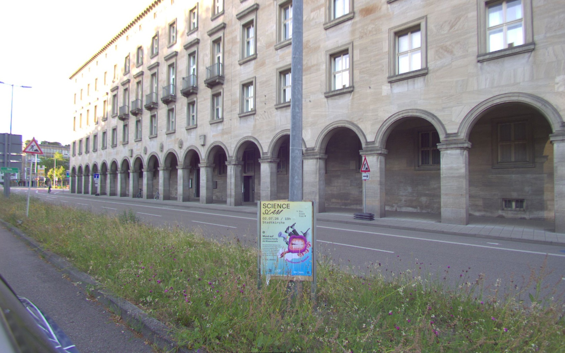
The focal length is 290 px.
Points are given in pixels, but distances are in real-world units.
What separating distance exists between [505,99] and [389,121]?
14.6ft

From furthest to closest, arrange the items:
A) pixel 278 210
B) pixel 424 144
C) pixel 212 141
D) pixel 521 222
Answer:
pixel 212 141, pixel 278 210, pixel 424 144, pixel 521 222

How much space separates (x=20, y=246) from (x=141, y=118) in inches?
1119

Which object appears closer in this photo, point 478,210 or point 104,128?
point 478,210

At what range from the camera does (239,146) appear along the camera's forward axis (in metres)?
21.4

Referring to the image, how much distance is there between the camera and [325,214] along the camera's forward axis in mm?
16558

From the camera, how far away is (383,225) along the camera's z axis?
12495mm

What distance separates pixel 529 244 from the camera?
891 cm

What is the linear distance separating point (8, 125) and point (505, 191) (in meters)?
31.8

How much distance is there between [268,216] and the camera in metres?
16.9

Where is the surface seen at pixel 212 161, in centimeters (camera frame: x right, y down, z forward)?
(-547, -111, 2464)

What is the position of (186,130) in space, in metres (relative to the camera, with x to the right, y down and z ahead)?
(-8.14, -3.88, 26.14)

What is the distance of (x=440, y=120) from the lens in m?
12.6

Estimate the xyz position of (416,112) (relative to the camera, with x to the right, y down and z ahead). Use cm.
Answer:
(625, -276, 1326)

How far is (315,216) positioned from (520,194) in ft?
31.0

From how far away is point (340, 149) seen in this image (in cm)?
1972

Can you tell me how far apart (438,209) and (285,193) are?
10668mm

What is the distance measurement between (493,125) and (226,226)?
43.9ft

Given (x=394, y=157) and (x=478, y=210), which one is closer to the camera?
(x=478, y=210)

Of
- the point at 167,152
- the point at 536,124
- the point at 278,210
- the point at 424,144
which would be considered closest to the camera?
the point at 536,124

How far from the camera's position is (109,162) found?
1529 inches

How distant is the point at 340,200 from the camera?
19.7 metres

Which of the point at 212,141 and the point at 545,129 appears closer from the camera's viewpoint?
the point at 545,129
